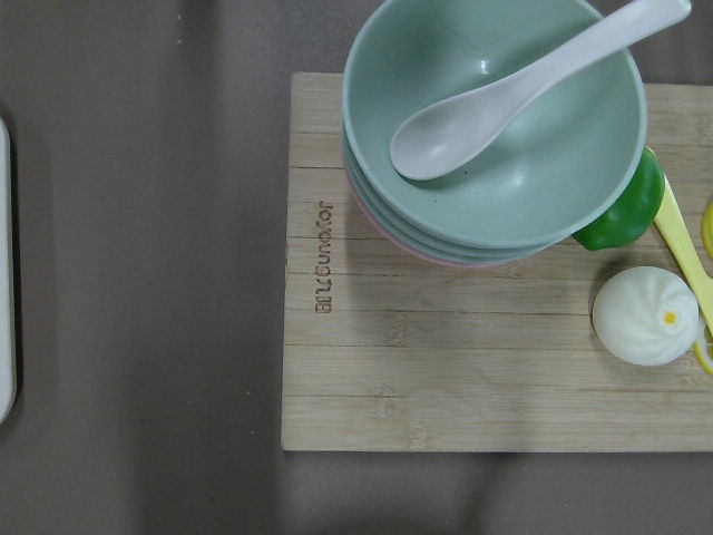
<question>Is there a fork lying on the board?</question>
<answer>No, no fork is visible.</answer>
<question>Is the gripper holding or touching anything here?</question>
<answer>No gripper is visible in the photo, and nothing appears to be held.</answer>
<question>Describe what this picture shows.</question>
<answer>A stack of bowls with a white spoon in the top one sits on a wooden board on a dark surface, beside a white bun-shaped item, a green object and some yellow items.</answer>
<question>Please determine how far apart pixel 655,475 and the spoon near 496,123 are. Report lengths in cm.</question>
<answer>Approx. 25.4 centimetres</answer>
